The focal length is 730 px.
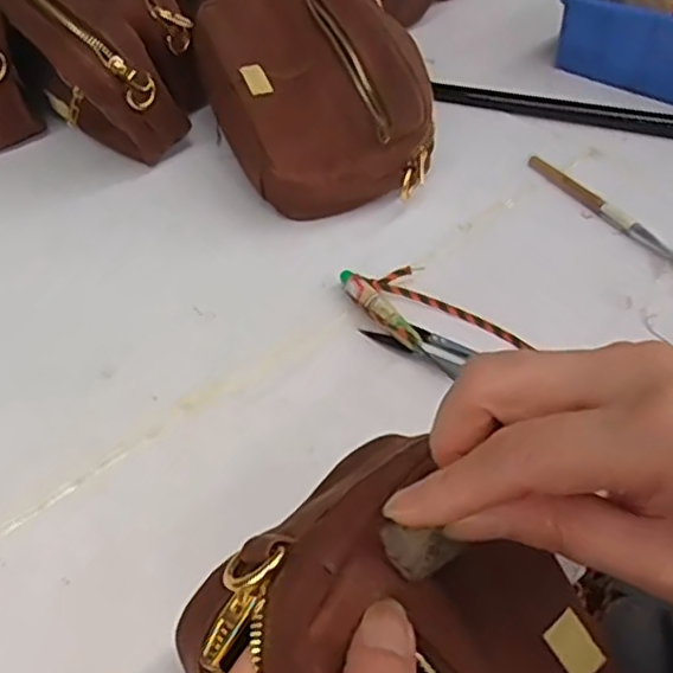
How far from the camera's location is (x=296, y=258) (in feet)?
1.49

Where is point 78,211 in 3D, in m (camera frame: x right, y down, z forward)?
(-0.180, -0.087, 0.495)

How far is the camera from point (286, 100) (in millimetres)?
477

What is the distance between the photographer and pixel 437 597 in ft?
0.81

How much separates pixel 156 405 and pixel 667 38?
444 mm

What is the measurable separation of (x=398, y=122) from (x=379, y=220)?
6.2 cm

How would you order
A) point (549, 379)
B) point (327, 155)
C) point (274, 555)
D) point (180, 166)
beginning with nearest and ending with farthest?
1. point (549, 379)
2. point (274, 555)
3. point (327, 155)
4. point (180, 166)

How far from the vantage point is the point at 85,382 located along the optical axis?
1.257 ft

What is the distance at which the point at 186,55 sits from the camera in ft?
1.74

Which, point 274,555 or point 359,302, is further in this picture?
point 359,302

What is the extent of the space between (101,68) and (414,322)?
25.3cm

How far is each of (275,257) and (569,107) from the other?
26.0 cm

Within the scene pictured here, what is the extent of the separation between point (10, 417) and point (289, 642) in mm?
212

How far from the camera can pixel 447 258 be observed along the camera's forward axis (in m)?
0.46

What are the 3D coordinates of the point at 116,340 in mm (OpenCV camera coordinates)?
(-123, 2, 403)

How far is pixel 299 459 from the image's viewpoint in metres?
0.35

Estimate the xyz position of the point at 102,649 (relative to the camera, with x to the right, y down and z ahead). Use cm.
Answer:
(-9.3, 12.4, 29.1)

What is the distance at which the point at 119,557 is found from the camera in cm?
31.5

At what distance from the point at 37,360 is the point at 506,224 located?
30.0 centimetres

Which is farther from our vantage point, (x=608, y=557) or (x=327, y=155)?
(x=327, y=155)

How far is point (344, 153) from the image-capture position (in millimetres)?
459

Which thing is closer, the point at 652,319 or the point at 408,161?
the point at 652,319

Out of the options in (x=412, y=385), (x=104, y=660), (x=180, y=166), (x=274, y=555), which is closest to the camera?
(x=274, y=555)
